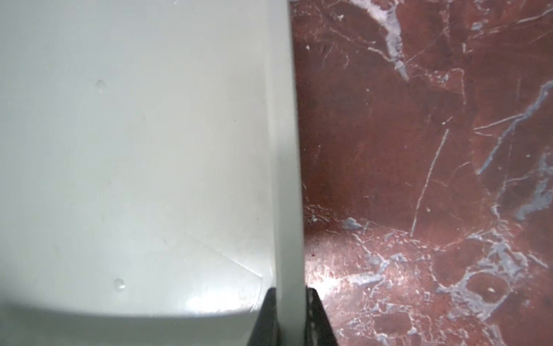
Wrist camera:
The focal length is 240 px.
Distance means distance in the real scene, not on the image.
Prompt: Next, the distance between the spot at x=523, y=252 and the spot at x=337, y=204. A rough figure will do.
Response: Roughly 11 cm

Prompt: Distance of the spot at x=481, y=225 from the lens? A rough figure will do.
Response: Roughly 13 cm

Prompt: Is the spot at x=334, y=5 at less than 18 cm from the camera?
Response: Yes

Prompt: What's the range from the camera to the spot at x=314, y=29? A rough figure will do.
Response: Roughly 14 cm

